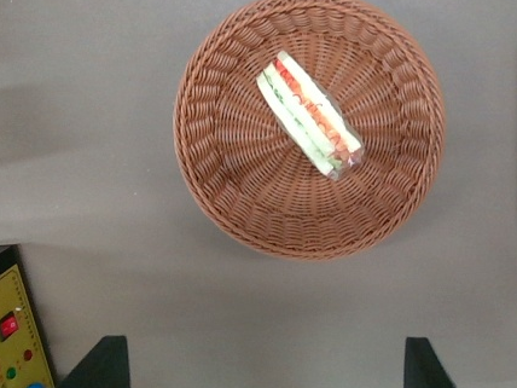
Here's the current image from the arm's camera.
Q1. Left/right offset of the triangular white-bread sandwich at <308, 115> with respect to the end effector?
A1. right 0.017 m

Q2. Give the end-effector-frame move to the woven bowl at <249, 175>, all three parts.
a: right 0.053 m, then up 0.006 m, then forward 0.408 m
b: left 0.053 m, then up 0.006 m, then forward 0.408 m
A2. b

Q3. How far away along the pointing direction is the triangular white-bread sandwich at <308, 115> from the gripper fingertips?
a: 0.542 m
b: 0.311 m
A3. b

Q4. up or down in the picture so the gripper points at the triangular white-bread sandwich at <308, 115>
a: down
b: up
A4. b

